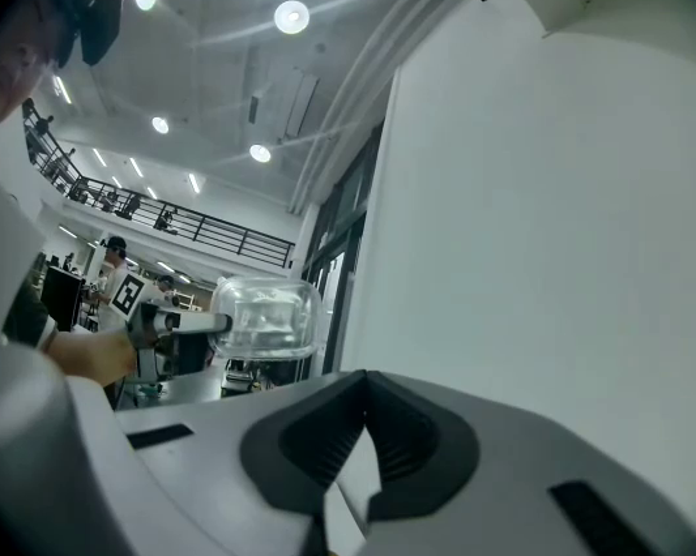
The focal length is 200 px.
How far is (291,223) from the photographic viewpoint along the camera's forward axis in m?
5.634

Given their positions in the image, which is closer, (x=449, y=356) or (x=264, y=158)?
(x=449, y=356)

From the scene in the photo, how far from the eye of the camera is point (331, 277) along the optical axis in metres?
2.551

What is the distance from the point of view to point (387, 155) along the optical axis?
1.147 meters

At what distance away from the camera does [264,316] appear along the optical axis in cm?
30.5

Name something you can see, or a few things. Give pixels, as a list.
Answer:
- white wall (576, 227)
- clear box (264, 319)

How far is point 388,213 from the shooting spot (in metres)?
0.907

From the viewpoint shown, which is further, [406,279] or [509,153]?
[406,279]

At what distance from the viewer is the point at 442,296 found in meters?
0.486

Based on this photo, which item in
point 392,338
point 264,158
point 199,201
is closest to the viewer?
point 392,338

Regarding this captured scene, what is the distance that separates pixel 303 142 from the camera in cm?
400.5

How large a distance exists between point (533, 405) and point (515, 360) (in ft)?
0.284

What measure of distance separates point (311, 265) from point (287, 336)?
3349 mm

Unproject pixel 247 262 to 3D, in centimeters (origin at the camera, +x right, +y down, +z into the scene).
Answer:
(-259.1, -37.2, 484.8)

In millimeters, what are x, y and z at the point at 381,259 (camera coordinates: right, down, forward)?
(147, -82, 843)

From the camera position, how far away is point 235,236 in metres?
5.016

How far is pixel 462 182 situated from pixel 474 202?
10.5cm

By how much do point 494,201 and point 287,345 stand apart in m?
0.546
